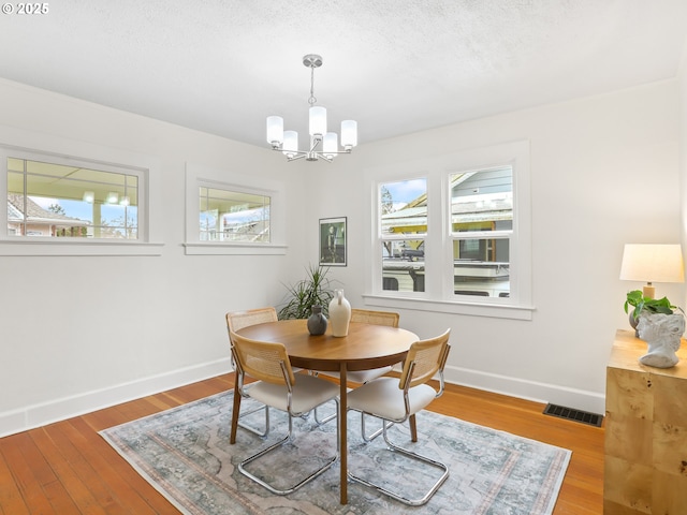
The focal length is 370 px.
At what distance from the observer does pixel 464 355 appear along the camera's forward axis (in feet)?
12.1

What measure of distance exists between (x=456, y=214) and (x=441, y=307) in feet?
3.18

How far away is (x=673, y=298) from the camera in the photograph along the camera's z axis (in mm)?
2701

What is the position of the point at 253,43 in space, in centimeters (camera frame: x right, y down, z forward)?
(-54, -129, 222)

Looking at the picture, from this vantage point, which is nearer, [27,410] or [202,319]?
[27,410]

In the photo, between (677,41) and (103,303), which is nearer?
(677,41)

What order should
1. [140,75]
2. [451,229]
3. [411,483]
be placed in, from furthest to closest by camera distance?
[451,229], [140,75], [411,483]

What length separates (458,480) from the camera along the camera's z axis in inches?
84.6

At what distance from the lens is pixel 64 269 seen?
2.99 m

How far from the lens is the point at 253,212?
4488mm

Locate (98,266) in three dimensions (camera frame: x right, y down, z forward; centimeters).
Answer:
(-210, 8, 317)

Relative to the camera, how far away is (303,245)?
495 centimetres

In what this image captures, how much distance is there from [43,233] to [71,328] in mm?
799

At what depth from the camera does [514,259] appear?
135 inches

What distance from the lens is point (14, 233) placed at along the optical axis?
9.23 ft

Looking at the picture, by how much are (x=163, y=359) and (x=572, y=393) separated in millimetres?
3702

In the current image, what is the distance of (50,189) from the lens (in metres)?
3.00

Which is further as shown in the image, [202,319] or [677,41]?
[202,319]

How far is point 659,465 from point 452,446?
1.14 meters

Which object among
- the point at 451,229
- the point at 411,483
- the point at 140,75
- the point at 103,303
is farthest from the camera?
the point at 451,229

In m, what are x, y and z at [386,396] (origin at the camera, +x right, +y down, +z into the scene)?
(0.26, 0.82, 2.18)

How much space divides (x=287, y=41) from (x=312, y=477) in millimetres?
2576

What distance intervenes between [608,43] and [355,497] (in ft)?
9.92
